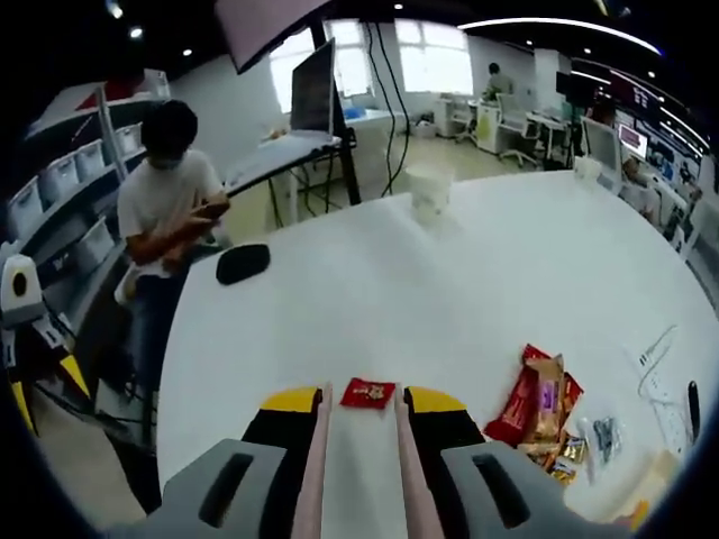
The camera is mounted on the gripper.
Is the camera more than 3 cm away from point column 410, row 445? Yes
Is the camera more than 90 cm away from point column 275, row 238? No
Is the camera more than 550 cm away from point column 256, row 222? No
Is the camera more than 800 cm away from point column 421, row 145? No
